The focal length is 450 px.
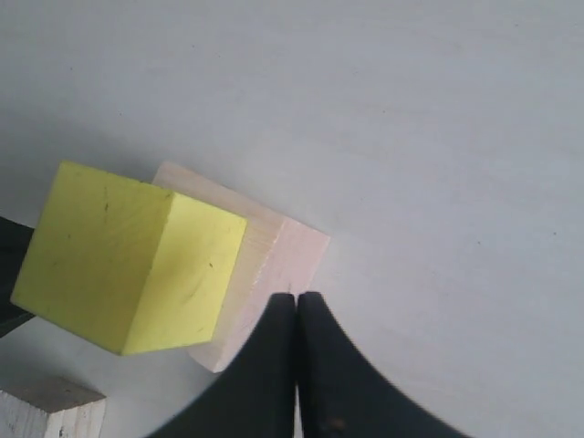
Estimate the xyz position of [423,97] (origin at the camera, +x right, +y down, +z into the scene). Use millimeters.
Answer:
(82, -65, 280)

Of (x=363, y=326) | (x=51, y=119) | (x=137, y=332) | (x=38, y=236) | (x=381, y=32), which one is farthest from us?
(x=51, y=119)

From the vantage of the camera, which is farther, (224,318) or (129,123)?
(129,123)

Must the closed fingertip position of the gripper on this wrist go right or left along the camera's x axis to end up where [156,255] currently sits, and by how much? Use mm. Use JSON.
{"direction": "left", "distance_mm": 49}

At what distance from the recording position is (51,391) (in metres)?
0.308

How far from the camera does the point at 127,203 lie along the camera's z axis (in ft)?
0.564

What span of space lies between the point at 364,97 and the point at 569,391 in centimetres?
19.8

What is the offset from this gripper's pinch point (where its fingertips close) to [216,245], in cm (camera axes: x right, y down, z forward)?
(-3.3, -1.5, 7.1)

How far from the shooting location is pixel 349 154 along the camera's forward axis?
0.952 ft

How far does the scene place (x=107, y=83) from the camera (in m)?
0.376

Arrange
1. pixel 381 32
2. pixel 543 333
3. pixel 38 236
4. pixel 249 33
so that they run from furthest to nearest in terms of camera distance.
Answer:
pixel 249 33 > pixel 381 32 > pixel 543 333 > pixel 38 236

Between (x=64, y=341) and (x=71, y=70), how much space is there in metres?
0.227

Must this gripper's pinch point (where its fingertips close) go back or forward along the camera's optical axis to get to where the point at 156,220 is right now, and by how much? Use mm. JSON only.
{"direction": "forward", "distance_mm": 44}

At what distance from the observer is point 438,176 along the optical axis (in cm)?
26.7

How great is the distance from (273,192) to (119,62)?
7.27 inches

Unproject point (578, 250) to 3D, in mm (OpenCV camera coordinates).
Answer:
(149, 25, 235)

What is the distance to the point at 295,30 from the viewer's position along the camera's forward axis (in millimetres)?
322

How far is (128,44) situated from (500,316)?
1.118ft

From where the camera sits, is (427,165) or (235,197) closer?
(235,197)

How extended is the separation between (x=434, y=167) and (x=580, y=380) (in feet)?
0.430

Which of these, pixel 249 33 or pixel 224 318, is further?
pixel 249 33

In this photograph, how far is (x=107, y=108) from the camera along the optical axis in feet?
1.220

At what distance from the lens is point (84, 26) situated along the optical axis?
1.314 feet

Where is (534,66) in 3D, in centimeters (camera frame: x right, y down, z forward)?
(13.9, -7.8, 26.0)

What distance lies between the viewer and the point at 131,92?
0.365 metres

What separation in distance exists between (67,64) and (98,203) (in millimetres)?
279

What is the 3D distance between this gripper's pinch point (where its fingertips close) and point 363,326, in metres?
0.157
